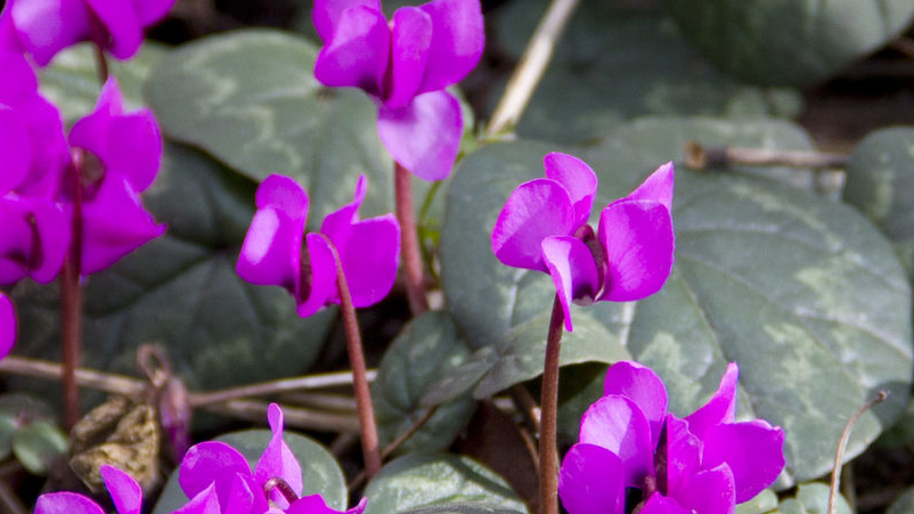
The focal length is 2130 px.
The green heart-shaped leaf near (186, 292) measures 0.051 m across.
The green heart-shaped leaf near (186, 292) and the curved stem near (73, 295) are 0.044 m apart.
